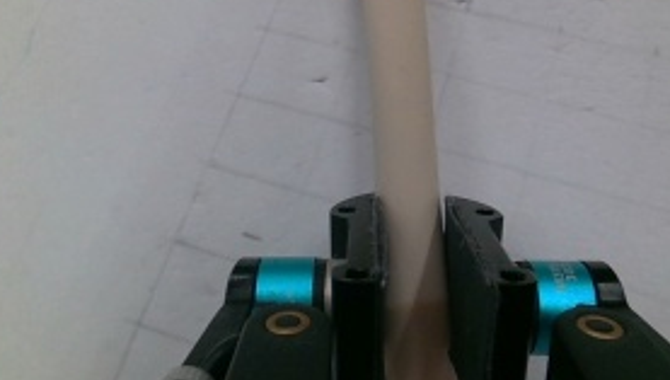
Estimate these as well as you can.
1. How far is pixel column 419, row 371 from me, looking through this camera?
85 mm
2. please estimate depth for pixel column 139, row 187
128 mm
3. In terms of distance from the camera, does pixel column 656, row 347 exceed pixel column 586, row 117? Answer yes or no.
no
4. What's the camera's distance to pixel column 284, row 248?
120 mm
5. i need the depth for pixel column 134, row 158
131 mm
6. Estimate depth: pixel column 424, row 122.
100 mm
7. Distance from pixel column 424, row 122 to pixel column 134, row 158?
73 mm
